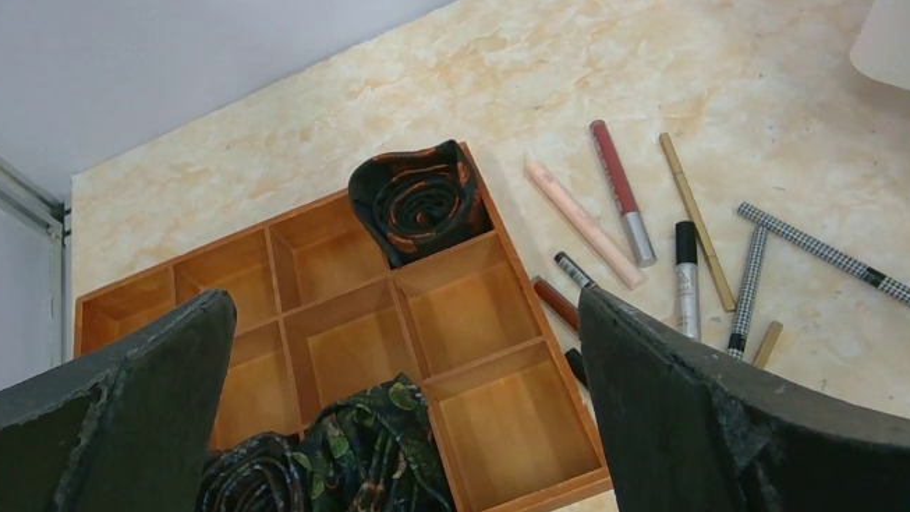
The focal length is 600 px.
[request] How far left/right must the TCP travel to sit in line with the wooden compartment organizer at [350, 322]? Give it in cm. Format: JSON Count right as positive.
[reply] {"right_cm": -4.1}
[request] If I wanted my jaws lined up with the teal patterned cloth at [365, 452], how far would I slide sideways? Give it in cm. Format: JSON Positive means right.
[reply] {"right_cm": -2.1}
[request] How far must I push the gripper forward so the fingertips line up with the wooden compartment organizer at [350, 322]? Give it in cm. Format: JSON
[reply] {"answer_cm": 15.9}
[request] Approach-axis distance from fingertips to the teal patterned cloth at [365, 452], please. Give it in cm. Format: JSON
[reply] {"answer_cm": 4.1}
